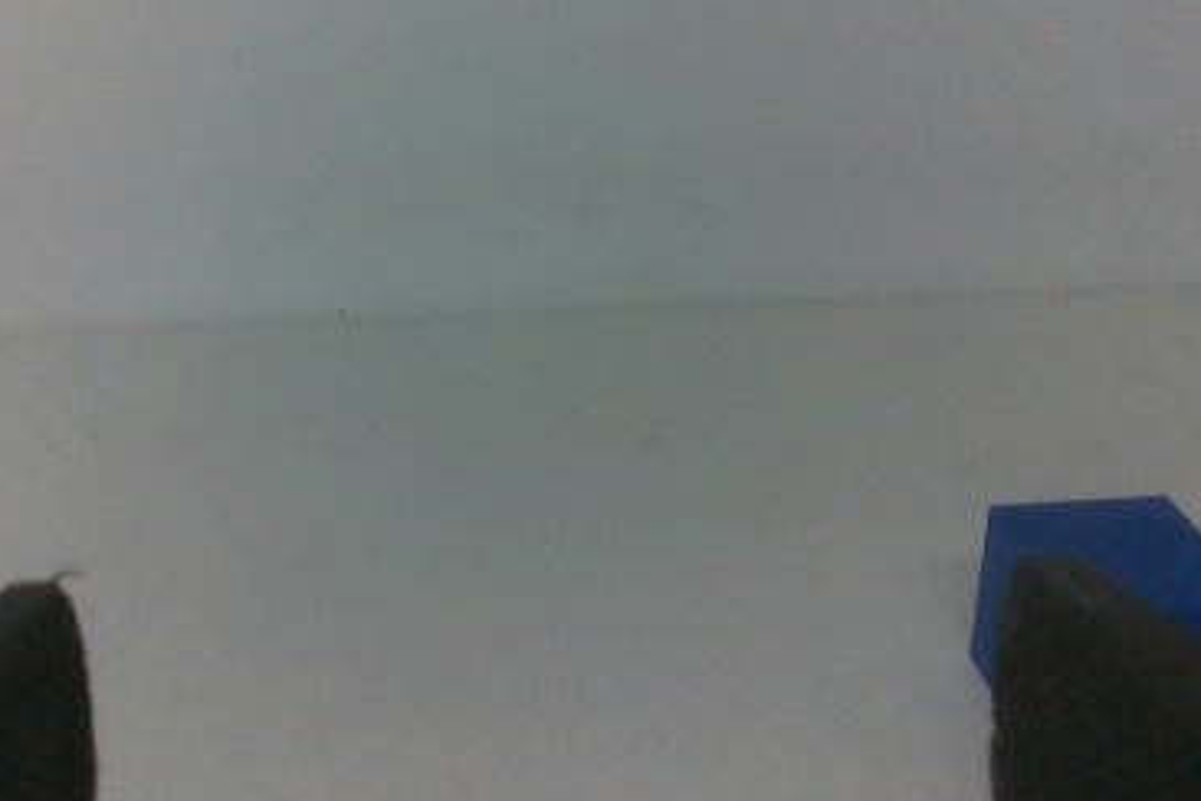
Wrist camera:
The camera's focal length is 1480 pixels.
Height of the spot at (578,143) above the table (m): 0.08
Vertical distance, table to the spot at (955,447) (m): 0.00
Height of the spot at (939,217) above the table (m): 0.04
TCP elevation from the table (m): 0.20
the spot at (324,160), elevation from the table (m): 0.07
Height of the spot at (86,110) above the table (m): 0.10
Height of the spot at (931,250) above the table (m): 0.02
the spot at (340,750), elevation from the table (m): 0.00
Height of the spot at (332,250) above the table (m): 0.03
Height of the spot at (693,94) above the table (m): 0.10
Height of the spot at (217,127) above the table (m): 0.09
